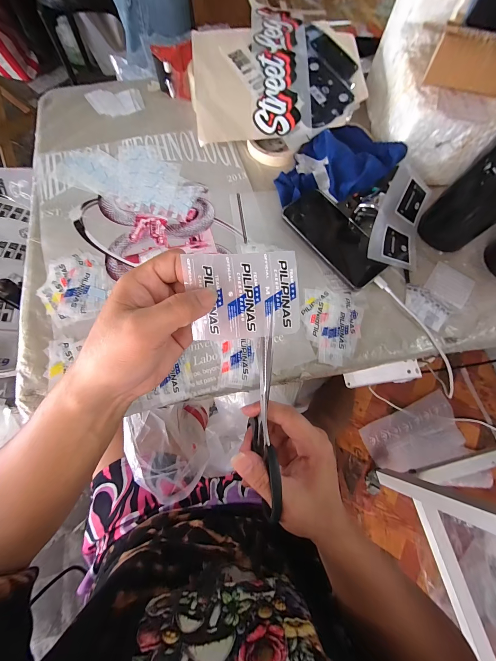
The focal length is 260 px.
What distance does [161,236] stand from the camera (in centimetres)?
40.2

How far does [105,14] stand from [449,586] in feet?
10.334

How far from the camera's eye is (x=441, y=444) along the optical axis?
106.6 centimetres

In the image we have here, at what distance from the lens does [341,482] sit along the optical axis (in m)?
0.991

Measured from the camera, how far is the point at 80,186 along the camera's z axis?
423 mm

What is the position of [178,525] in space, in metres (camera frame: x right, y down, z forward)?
(-0.104, 0.293, 0.390)

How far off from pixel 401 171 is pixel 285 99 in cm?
21.6

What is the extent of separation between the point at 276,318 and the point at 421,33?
20.73 inches

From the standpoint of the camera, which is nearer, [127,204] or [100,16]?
[127,204]

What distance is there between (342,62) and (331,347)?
1.533ft

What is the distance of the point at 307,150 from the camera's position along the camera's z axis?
0.459 metres

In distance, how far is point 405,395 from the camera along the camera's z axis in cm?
110.5

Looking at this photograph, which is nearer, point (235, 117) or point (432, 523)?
point (235, 117)

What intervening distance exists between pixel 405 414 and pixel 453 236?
0.902 metres

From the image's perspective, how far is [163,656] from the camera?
202 mm

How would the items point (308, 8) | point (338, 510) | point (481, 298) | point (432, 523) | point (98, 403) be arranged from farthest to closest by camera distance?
point (432, 523) → point (308, 8) → point (481, 298) → point (338, 510) → point (98, 403)

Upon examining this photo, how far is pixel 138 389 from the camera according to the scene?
0.682ft

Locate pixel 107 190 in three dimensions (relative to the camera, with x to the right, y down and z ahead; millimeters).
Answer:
(-228, -227, 424)

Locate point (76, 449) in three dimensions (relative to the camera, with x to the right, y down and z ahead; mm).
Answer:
(-139, 96, 210)

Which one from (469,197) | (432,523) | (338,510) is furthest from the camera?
(432,523)

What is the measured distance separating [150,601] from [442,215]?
58.5cm

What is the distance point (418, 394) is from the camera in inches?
43.73

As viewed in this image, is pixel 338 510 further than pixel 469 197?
No
